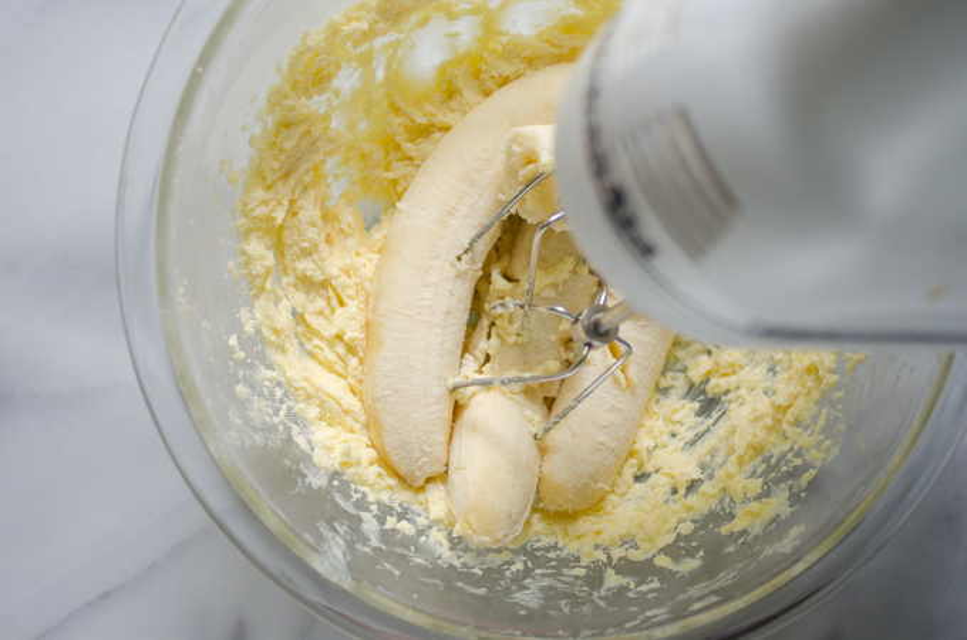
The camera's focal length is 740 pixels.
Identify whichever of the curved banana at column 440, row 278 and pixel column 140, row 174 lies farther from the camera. It would be the curved banana at column 440, row 278.
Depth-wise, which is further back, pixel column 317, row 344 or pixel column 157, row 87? I think pixel column 317, row 344.
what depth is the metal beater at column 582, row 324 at It's about 0.222 metres away.
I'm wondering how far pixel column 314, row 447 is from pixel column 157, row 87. Approximately 0.119 metres.
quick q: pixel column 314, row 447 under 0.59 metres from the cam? yep
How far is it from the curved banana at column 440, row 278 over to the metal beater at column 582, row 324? About 0.057 metres apart.
